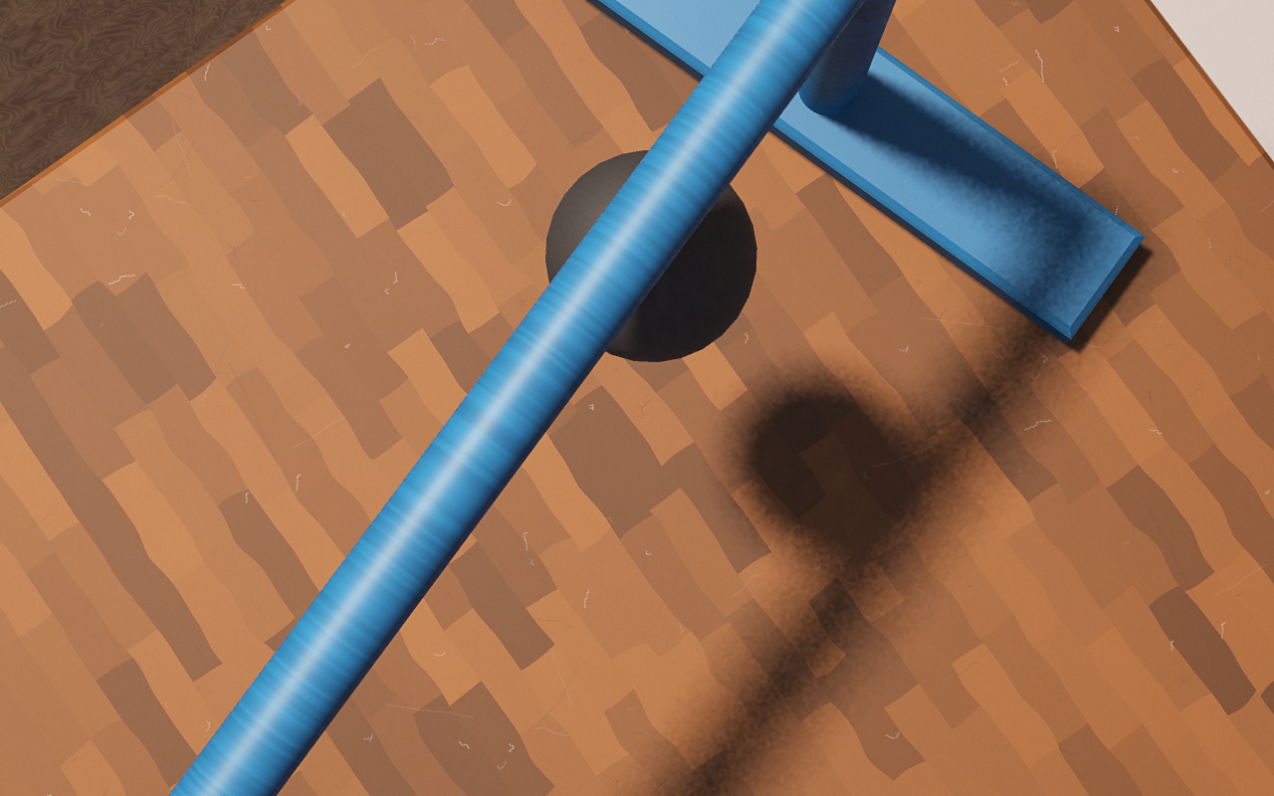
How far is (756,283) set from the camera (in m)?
0.587

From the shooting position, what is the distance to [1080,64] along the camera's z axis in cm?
59.2

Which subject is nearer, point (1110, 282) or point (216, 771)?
point (216, 771)

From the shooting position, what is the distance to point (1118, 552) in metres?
0.580

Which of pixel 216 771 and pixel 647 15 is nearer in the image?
pixel 216 771

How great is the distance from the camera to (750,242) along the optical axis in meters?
0.461

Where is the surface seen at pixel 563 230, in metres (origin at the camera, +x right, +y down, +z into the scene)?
(-0.013, -0.031, 0.457)

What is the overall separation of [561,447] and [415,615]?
52mm

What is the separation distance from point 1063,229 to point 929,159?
1.38 inches

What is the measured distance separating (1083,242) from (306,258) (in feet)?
0.596

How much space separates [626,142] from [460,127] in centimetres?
4.0

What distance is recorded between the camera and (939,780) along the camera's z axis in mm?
575

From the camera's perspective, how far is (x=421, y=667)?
0.577 m

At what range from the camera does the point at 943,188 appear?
0.577 m

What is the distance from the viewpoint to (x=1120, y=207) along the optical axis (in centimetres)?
58.8

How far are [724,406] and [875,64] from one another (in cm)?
8.7

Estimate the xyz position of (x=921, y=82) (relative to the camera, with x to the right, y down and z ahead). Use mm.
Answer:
(66, -74, 580)

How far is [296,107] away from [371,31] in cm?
2.6

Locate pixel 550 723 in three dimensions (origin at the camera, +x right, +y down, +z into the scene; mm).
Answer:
(-20, 75, 576)

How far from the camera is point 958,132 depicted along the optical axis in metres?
0.578
